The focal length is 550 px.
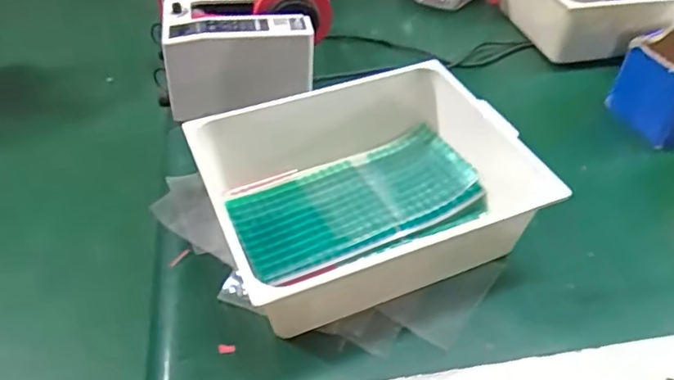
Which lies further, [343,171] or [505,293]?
[343,171]

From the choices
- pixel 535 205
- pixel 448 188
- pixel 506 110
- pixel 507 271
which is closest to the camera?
pixel 535 205

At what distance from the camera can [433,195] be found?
72.3 cm

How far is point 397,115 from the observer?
0.795m

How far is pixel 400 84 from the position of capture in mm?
774

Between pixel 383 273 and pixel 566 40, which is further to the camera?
pixel 566 40

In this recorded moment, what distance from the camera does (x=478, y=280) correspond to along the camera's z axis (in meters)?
0.651

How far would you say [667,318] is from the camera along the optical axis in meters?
0.629

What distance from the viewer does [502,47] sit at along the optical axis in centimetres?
101.8

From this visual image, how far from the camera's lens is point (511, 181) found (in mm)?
672

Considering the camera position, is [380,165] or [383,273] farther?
[380,165]

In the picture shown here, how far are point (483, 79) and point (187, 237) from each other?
57.9cm

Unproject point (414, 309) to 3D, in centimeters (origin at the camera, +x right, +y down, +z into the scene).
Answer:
(8.6, 13.4, 61.9)

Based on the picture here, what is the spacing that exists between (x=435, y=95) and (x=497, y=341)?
1.124 ft

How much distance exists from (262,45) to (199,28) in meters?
0.090

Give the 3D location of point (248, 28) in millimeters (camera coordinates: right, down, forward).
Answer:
(-122, -222, 762)

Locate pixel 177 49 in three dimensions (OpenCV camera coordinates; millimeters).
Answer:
(-219, -192, 759)

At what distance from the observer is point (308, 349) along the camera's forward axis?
1.929ft

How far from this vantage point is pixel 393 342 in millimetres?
591

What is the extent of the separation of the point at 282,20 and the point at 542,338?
1.771 ft

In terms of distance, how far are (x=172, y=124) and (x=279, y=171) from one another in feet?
0.659

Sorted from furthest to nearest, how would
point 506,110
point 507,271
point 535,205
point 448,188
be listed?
1. point 506,110
2. point 448,188
3. point 507,271
4. point 535,205

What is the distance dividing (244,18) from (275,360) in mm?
475
